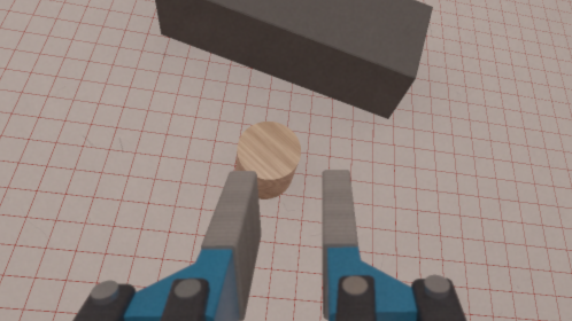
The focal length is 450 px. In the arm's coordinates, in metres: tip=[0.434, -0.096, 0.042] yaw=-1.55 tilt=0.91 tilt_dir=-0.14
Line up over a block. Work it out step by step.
Block: at (291, 17)
Where the gripper would land, going straight down: (258, 279)
Offset right in the image ≈ 0.007 m
Offset up in the image ≈ 0.138 m
Image right, in the arm's axes = (cos(yaw), sin(yaw)) = (cos(-1.55), sin(-1.55)) = (0.021, -1.000)
Image up, in the arm's axes = (-sin(yaw), cos(yaw)) = (1.000, 0.021)
Move = offset right · image right + offset up · image up = 0.007 · (0.021, -1.000) + 0.138 · (1.000, 0.021) = (0.138, -0.004) m
Goal = tip + move = (0.434, -0.096) + (0.138, -0.004) = (0.572, -0.100) m
Length of the move = √(0.138² + (-0.004)²) = 0.138 m
Lined up before moving (within 0.02 m)? 0.138 ≥ 0.02, so no
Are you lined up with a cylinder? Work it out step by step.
Cylinder: at (269, 156)
Where the gripper would land, going straight down: (258, 279)
Offset right in the image ≈ 0.000 m
Offset up in the image ≈ 0.057 m
Image right, in the arm's axes = (cos(yaw), sin(yaw)) = (cos(-1.55), sin(-1.55)) = (0.021, -1.000)
Image up, in the arm's axes = (-sin(yaw), cos(yaw)) = (1.000, 0.021)
Move = offset right · image right + offset up · image up = 0.000 · (0.021, -1.000) + 0.057 · (1.000, 0.021) = (0.057, 0.001) m
Goal = tip + move = (0.434, -0.096) + (0.057, 0.001) = (0.491, -0.095) m
Length of the move = √(0.057² + 0.001²) = 0.057 m
Lined up (within 0.02 m)? 0.057 ≥ 0.02, so no
